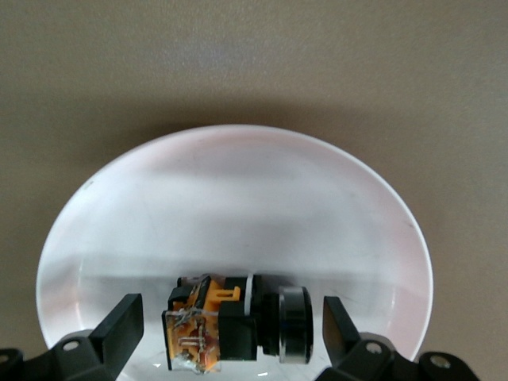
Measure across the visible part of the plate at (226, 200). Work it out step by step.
Actual size ≈ 17.3 cm
Opposite edges: (42, 252), (428, 252)
Size in the image = 428 - 42 = 386 px
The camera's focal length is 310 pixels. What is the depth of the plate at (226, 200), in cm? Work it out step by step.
Depth = focal length * actual size / size in the image = 310 * 17.3 / 386 = 13.9 cm
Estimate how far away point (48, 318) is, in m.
0.144
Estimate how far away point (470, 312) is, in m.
0.175
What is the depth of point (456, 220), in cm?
15.6
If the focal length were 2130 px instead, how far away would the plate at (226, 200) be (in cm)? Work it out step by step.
Depth = focal length * actual size / size in the image = 2130 * 17.3 / 386 = 95.5 cm
